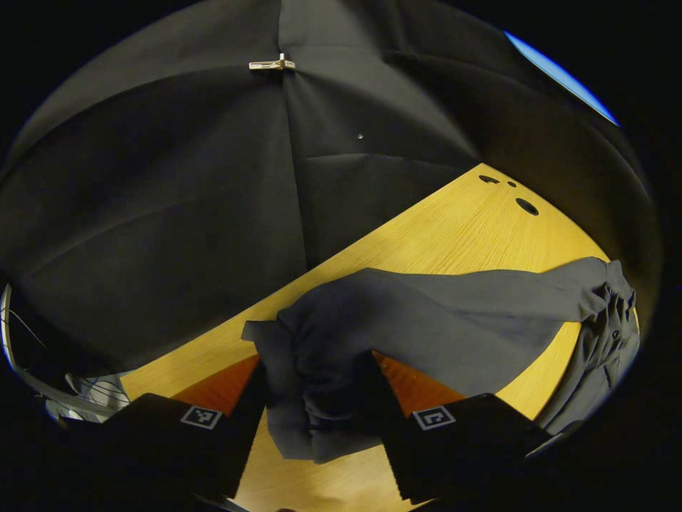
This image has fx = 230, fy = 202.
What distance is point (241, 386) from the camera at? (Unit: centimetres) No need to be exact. 9
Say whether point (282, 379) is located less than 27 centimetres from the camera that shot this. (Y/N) Y
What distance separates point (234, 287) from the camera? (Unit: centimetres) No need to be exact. 54
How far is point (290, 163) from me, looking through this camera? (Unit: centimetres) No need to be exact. 45
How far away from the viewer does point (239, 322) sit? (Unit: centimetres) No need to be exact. 15
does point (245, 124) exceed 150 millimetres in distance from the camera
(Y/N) Y
